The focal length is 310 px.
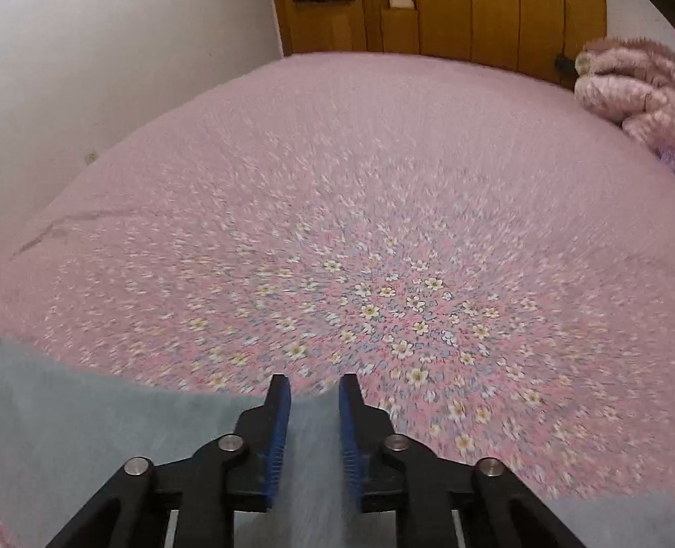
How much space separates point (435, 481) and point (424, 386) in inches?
3.14

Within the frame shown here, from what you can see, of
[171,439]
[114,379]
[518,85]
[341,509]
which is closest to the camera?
[341,509]

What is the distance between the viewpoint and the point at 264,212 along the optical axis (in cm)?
24.0

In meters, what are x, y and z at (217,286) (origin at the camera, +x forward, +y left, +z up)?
(0.188, 0.076, -0.007)

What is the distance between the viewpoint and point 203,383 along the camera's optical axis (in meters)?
0.142

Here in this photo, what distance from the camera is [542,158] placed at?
0.314 m

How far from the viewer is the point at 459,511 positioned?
5.9 cm

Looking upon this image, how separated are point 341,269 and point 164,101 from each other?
2039 mm

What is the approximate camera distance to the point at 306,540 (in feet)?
0.288

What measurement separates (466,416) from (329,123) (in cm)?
37.5

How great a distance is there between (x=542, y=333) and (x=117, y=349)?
0.258 meters

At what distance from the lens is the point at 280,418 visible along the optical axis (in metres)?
0.090

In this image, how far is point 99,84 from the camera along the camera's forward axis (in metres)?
1.085

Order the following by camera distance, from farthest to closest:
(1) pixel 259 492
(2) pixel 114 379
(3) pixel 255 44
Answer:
(3) pixel 255 44 → (2) pixel 114 379 → (1) pixel 259 492

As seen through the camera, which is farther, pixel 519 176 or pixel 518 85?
pixel 518 85

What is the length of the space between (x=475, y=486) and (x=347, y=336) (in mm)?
106

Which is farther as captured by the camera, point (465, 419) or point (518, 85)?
point (518, 85)

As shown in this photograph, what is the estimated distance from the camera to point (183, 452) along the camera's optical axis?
115mm

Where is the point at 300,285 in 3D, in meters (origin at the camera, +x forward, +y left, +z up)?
(0.185, 0.022, -0.007)

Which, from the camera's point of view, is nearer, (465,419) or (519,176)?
(465,419)

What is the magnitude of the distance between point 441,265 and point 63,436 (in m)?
0.261

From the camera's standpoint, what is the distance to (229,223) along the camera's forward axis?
0.767 ft

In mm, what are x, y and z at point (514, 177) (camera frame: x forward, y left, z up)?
(274, -182, 103)
